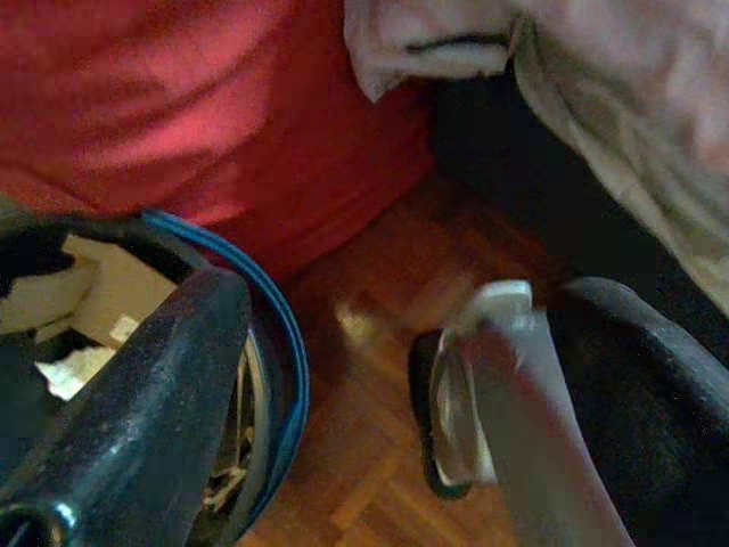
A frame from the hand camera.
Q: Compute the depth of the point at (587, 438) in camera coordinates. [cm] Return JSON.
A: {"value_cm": 8.4}
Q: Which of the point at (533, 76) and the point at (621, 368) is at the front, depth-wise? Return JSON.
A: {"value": "point at (621, 368)"}
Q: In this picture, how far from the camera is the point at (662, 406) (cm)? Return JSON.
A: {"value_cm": 6.6}
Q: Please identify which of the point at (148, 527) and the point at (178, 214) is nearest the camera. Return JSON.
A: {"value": "point at (148, 527)"}
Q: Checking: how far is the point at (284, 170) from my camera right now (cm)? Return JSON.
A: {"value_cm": 40.0}
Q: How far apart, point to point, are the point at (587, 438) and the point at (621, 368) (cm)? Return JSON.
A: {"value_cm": 1.7}
